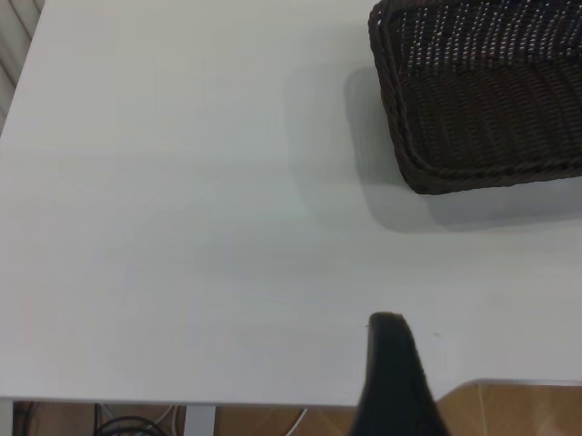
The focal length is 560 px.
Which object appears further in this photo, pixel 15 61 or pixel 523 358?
pixel 15 61

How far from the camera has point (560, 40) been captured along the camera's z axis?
584mm

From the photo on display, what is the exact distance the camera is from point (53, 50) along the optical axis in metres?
0.62

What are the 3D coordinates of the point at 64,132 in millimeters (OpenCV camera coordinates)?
(-235, -93, 566)

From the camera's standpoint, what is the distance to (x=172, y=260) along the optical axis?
0.51m

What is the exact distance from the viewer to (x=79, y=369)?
1.505ft

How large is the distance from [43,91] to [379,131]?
35.4cm

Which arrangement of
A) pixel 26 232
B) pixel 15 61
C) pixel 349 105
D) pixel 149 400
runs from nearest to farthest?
pixel 149 400
pixel 26 232
pixel 349 105
pixel 15 61

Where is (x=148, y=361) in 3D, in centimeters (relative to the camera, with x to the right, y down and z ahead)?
(-12.2, 11.4, 46.3)

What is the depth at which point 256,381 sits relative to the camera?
0.46 m

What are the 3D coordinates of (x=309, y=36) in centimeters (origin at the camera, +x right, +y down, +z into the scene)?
(1.4, -21.3, 63.3)

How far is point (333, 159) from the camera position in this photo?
0.56 meters

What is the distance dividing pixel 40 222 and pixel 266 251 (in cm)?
21.1

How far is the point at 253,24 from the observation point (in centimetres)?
63.9

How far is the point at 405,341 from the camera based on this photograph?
0.11 m

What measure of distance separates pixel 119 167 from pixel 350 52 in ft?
0.92

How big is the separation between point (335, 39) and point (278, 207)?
0.23m

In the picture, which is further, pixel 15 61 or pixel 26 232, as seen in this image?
pixel 15 61

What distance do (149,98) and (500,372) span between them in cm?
43.0

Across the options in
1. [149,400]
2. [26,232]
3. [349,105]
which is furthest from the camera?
[349,105]

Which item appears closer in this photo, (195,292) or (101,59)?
(195,292)

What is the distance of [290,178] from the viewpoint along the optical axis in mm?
547

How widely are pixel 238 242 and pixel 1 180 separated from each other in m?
0.24
